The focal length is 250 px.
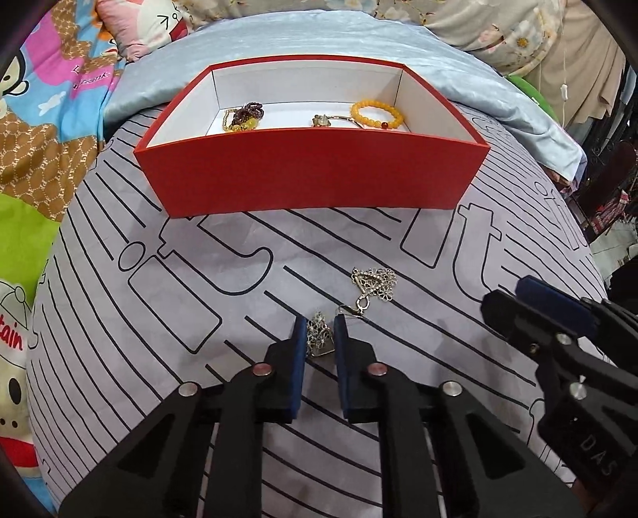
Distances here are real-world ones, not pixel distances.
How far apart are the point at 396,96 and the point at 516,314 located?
28.2 cm

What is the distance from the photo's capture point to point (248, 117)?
8.24 inches

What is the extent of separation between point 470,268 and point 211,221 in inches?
7.37

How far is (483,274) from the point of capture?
0.493 feet

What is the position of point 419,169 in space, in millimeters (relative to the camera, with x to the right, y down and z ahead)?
(63, -56, 137)

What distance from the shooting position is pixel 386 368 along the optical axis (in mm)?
75

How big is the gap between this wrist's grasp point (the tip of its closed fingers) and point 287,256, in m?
0.045

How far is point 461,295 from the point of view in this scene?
142 millimetres

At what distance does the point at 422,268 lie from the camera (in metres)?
0.150

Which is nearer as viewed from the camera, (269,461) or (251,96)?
(269,461)

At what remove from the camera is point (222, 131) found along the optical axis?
216 mm

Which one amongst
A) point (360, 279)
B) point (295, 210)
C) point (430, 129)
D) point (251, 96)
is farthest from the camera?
point (251, 96)

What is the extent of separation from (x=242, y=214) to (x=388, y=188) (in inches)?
3.97

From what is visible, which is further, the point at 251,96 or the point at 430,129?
the point at 251,96

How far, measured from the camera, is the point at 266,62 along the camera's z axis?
0.202 metres

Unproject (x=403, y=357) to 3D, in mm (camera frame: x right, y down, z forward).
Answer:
(47, 55, 124)

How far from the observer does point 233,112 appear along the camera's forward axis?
237 millimetres

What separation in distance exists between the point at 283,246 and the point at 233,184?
5.0 centimetres

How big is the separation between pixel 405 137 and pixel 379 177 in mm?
33

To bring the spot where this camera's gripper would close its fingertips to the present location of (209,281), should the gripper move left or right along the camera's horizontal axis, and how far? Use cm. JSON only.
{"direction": "left", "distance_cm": 6.6}

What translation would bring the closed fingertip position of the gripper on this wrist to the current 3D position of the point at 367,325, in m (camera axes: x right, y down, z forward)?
(0.027, 0.002, 0.001)

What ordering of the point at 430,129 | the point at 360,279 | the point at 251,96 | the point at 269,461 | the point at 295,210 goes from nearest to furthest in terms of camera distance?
the point at 269,461, the point at 360,279, the point at 295,210, the point at 430,129, the point at 251,96

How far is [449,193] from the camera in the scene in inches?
6.25

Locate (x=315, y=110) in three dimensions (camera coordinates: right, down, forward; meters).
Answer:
(-0.004, -0.167, 0.241)

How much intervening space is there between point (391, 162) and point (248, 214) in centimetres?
10.0

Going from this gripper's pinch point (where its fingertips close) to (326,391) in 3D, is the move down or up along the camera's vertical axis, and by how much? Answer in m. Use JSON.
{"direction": "down", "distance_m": 0.033}
